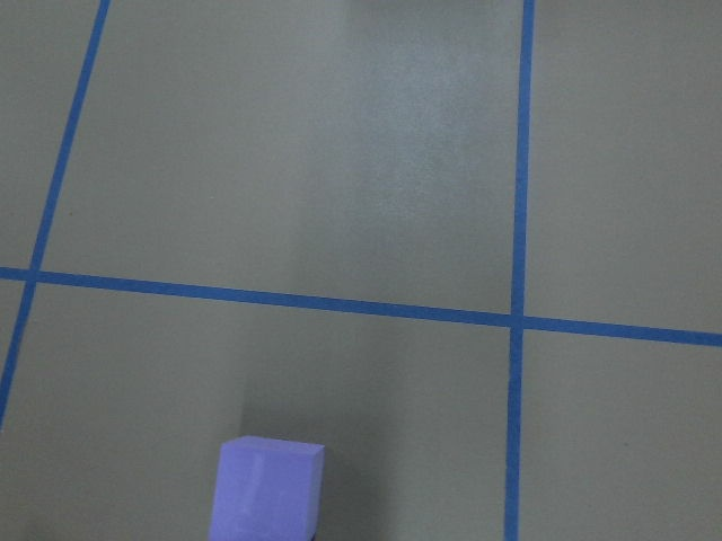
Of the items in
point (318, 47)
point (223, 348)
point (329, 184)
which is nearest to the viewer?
point (223, 348)

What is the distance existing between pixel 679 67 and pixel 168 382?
504mm

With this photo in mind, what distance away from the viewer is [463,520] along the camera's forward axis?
37.6 cm

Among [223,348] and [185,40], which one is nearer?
[223,348]

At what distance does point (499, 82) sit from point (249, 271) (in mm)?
270

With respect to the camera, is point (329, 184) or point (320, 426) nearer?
point (320, 426)

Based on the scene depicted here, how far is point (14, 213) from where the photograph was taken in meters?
0.451

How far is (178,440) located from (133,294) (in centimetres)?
12.4

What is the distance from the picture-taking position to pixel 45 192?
1.491ft

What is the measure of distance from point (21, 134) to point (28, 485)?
30.1 centimetres

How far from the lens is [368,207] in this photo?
17.10 inches

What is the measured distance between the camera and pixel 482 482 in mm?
381

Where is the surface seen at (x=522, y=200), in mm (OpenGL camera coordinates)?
(133, 57, -429)

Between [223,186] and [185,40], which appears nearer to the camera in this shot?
[223,186]

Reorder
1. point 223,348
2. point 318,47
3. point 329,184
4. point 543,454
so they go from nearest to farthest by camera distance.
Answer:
point 543,454 → point 223,348 → point 329,184 → point 318,47

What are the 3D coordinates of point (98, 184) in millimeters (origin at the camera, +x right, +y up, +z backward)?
(-229, 74, -453)

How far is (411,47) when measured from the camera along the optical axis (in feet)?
1.532

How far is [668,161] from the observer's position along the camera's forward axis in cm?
42.9

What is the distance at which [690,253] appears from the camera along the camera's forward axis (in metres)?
0.411

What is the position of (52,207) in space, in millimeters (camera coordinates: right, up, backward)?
(-268, 53, -451)

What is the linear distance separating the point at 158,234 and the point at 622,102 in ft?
1.345

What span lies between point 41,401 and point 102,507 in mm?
97

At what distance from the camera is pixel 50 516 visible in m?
0.392
